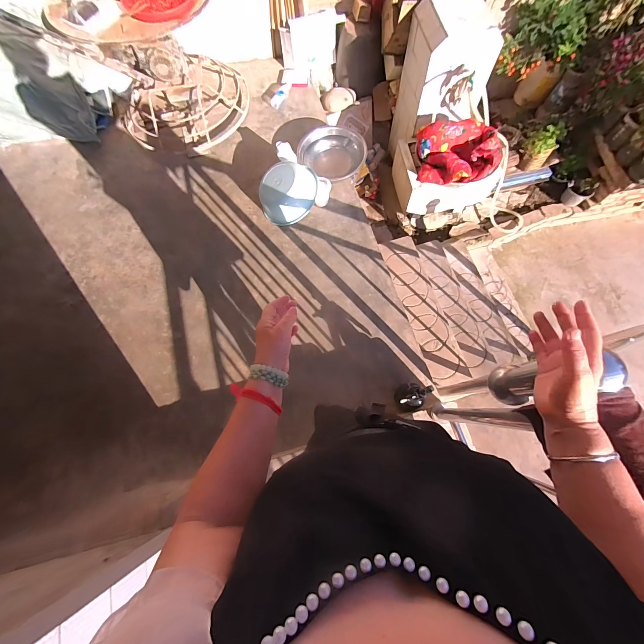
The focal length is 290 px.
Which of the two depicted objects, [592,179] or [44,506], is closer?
[44,506]

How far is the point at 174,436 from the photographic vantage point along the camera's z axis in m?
1.456

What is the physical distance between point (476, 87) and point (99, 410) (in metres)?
2.598

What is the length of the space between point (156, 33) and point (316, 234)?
44.28 inches

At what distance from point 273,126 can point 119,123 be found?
987 millimetres

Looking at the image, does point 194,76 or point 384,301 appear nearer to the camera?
point 384,301

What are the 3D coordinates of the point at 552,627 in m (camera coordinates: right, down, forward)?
(0.129, 0.171, 0.164)

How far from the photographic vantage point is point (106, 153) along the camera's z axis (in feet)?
5.940

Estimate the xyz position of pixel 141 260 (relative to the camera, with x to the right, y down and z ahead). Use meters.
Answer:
(-1.034, -0.353, 1.672)

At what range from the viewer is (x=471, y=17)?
57.34 inches

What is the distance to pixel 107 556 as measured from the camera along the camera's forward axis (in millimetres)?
970

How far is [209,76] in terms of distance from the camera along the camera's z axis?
6.020ft

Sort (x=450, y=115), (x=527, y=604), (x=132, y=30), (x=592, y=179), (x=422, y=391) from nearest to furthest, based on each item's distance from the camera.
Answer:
(x=527, y=604), (x=422, y=391), (x=132, y=30), (x=450, y=115), (x=592, y=179)

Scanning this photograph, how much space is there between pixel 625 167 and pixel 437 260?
123.8 cm

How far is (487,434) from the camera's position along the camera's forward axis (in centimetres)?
197.9

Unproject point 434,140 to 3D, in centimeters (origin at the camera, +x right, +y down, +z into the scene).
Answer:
(61.6, -99.1, 159.5)

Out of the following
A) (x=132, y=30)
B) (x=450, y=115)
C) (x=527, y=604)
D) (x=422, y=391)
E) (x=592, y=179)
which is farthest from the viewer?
(x=592, y=179)

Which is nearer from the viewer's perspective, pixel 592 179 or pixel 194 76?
pixel 194 76

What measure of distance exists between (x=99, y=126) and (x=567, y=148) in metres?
3.096

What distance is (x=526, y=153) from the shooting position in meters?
1.971

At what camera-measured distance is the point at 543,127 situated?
6.139 feet

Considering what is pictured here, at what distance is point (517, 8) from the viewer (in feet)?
5.846

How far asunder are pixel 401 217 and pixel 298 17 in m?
1.348
